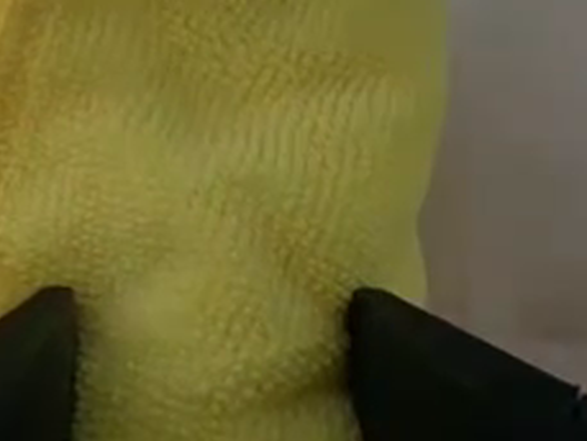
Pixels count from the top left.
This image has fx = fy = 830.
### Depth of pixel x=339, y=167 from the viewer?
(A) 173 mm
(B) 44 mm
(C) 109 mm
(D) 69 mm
(C) 109 mm

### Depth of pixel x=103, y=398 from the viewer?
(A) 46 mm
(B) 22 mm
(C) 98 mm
(C) 98 mm

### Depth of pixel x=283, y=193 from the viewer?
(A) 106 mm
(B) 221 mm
(A) 106 mm

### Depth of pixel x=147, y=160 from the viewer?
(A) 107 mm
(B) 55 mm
(A) 107 mm

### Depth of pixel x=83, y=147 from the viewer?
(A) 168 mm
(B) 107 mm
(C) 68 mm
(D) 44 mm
(B) 107 mm

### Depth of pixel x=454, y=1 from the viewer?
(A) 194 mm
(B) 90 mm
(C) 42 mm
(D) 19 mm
(A) 194 mm

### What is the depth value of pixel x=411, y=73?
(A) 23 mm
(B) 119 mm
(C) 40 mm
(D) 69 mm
(B) 119 mm

